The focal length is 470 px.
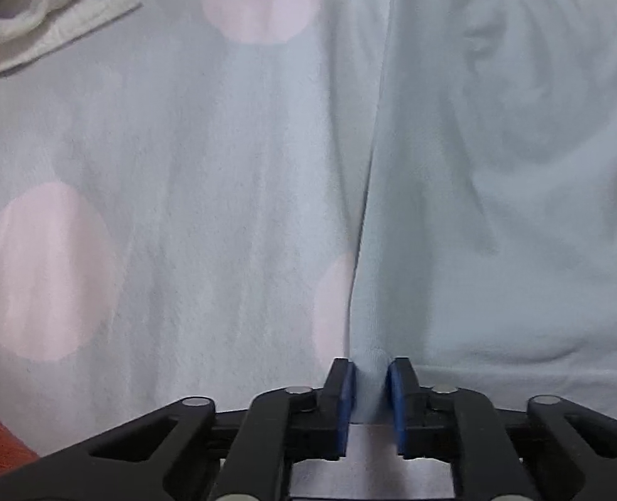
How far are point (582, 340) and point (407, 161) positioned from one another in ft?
0.370

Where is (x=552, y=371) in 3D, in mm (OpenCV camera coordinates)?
(100, 51, 171)

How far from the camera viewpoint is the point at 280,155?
7.99 inches

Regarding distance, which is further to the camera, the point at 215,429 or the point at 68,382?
the point at 68,382

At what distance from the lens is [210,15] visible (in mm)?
224

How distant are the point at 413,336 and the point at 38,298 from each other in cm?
15.4

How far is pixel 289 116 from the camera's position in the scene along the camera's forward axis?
0.209 meters

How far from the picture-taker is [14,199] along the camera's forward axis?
0.590ft

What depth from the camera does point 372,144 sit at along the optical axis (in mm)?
209

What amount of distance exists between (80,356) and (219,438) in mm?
103

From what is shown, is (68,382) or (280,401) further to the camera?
(68,382)

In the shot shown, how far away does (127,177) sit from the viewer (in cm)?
19.1

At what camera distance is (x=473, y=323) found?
182 millimetres

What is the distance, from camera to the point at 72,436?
15.5cm

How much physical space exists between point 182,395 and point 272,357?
0.125ft

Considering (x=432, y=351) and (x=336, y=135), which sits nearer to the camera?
(x=432, y=351)

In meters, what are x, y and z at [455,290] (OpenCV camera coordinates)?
(0.061, 0.017, 0.189)
